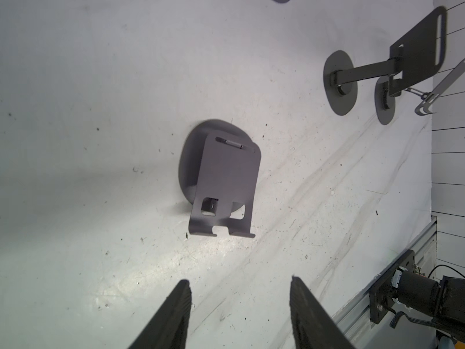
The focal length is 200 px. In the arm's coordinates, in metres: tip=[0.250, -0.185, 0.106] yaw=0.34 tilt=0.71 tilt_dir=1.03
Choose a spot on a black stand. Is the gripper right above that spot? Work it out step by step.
Black stand: pixel (415, 52)
Spot straight below the gripper: (175, 234)
Offset right in the picture: about 0.227 m
Offset up in the picture: about 0.167 m
Picture right, in the arm's axes = (cos(yaw), sin(yaw)) = (cos(0.34), sin(0.34)) = (0.943, 0.333)
Picture up, in the arm's axes = (-sin(yaw), cos(yaw)) = (-0.333, 0.943)
Move = offset right * picture right + offset up * picture up = 0.227 * (0.943, 0.333) + 0.167 * (-0.333, 0.943) = (0.158, 0.233) m
New position = tip + move = (0.250, -0.185) + (0.158, 0.233) = (0.408, 0.048) m
Distance to move = sqrt(0.158^2 + 0.233^2) = 0.282 m
Lined up (within 0.02 m)? 0.282 >= 0.02, so no
